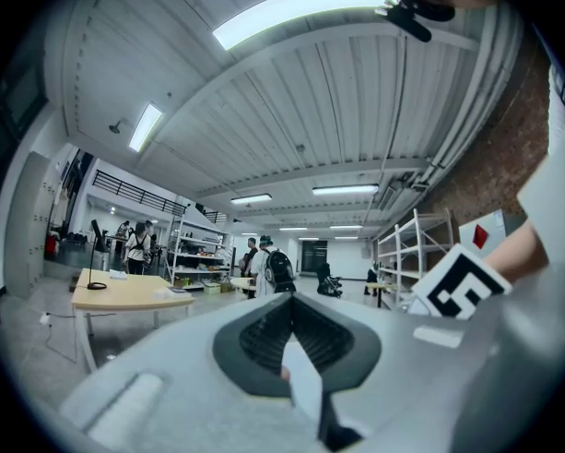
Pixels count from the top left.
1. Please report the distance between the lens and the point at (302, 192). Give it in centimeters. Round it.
about 334 cm
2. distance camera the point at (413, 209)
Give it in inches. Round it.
about 101 in
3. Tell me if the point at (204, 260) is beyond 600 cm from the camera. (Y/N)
N
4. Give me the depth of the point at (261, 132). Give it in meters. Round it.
about 1.67 m
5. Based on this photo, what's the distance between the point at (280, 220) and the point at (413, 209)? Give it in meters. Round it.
about 3.90 m
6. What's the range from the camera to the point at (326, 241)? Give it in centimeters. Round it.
about 512 cm
